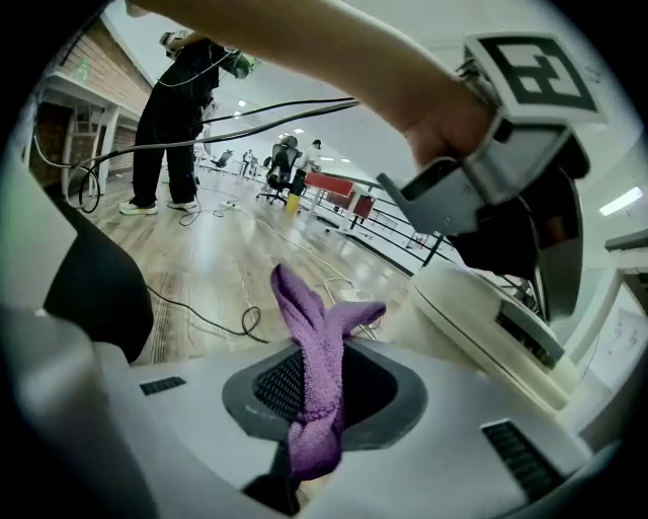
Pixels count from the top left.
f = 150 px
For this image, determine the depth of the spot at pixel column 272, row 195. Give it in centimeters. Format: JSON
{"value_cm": 260.4}
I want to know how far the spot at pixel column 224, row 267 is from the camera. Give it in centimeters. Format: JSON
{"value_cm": 59.8}
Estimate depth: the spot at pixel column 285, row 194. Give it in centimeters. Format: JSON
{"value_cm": 276.8}
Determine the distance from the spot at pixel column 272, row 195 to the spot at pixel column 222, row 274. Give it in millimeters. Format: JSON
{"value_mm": 2480}
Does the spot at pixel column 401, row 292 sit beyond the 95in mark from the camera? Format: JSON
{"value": false}
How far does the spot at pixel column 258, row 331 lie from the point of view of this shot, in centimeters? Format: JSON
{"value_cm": 41.1}
